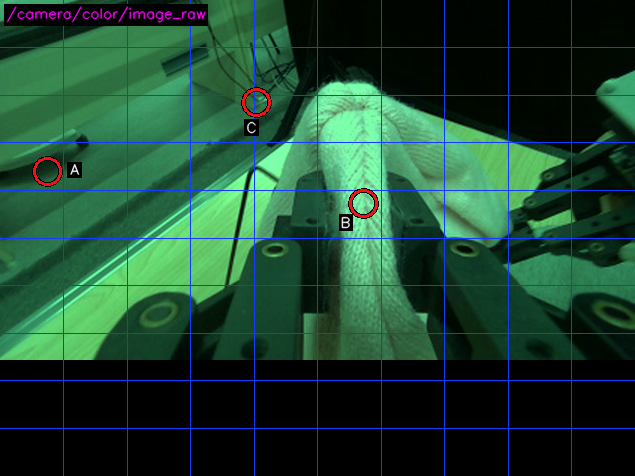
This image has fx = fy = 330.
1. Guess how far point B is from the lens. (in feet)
0.3 feet
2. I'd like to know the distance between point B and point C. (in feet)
5.5 feet
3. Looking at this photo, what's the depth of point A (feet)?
4.7 feet
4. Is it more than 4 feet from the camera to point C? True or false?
true
